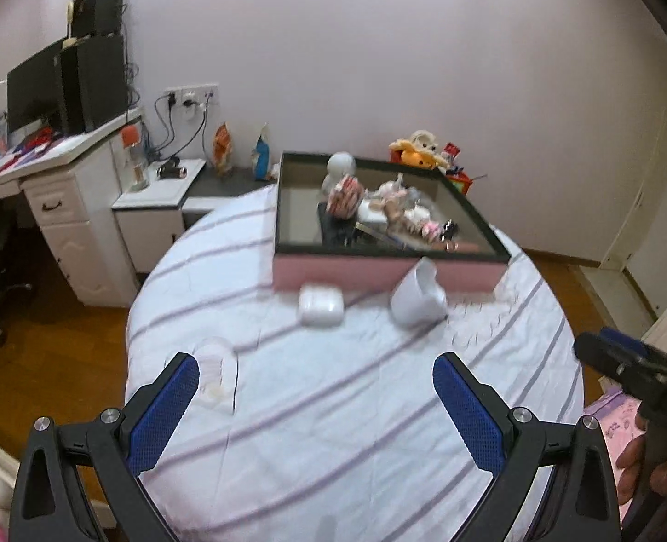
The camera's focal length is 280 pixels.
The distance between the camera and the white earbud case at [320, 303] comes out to 0.26m.
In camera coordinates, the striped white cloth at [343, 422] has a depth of 0.20m.
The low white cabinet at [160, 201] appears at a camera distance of 0.85m.
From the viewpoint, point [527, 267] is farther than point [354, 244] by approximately 0.06m.
